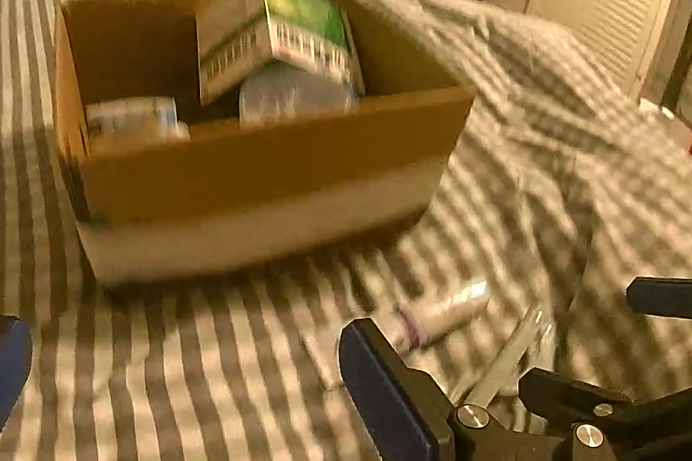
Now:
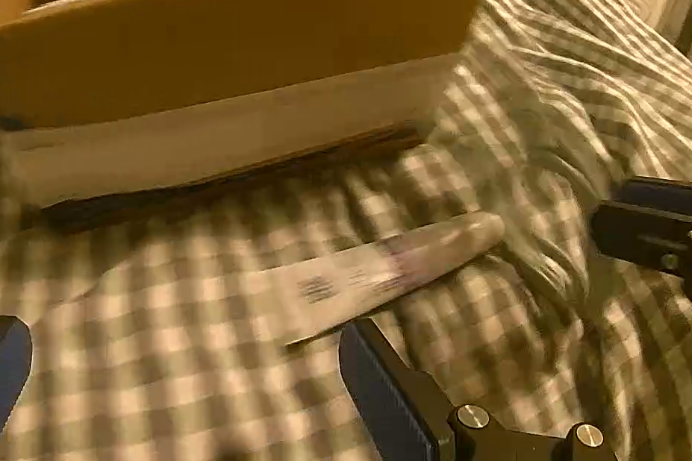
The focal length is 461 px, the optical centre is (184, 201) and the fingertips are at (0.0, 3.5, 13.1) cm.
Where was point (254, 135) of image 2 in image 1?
[280, 232]
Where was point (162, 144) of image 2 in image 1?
[209, 240]
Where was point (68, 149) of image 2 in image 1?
[133, 242]
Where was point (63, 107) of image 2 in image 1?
[137, 215]
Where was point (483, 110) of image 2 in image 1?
[469, 197]
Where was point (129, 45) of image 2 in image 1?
[194, 173]
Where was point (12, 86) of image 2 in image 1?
[96, 193]
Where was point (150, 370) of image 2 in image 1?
[201, 415]
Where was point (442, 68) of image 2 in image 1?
[434, 170]
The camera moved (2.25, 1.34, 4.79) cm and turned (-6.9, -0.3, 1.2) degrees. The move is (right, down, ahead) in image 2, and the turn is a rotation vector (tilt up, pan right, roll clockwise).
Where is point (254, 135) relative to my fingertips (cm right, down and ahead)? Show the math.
Same point in image 1: (280, 232)
Lens distortion: small
Corrected for the turn = (280, 232) rotated by (6.9, 0.3, -1.2) degrees = (283, 174)
Shift in y = 174 − 135 = 39 px
Pixels from centre = 174 − 201 = -27 px
Depth = (focal length × move down − pixels from centre × move ahead) / shift = (461 × 1.34 − (-27) × 4.79) / 39 = (617.74 − (-129.33)) / 39 = 747.07 / 39 = 19.2 cm
Right of the camera = (x − centre x) × depth / focal length = (254 − 184) × 19.2 / 461 = 2.9 cm
Down from the camera = (y − centre y) × depth / focal length = (135 − 201) × 19.2 / 461 = -2.7 cm
Offset = (right, down, depth) − fingertips = (2.9, -2.7, 19.2) − (0.0, 3.5, 13.1) = (2.9, -6.2, 6.1) cm
If I closed now, would that point be between the fingertips? no
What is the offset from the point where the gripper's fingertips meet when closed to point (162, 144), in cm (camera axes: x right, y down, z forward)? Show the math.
Same point in image 1: (209, 240)
Lens distortion: small
Corrected for the turn = (209, 240) rotated by (6.9, 0.3, -1.2) degrees = (212, 184)
Shift in x = 212 − 162 = 50 px
Pixels from centre = 212 − 184 = 28 px
Depth = (focal length × move right − pixels from centre × move ahead) / shift = (461 × 2.25 − 28 × 4.79) / 50 = (1037.25 − 134.12) / 50 = 903.13 / 50 = 18.1 cm
Right of the camera = (x − centre x) × depth / focal length = (162 − 184) × 18.1 / 461 = -0.9 cm
Down from the camera = (y − centre y) × depth / focal length = (144 − 201) × 18.1 / 461 = -2.2 cm
Offset = (right, down, depth) − fingertips = (-0.9, -2.2, 18.1) − (0.0, 3.5, 13.1) = (-0.9, -5.7, 5.0) cm
If I closed now, would that point be between the fingertips? no
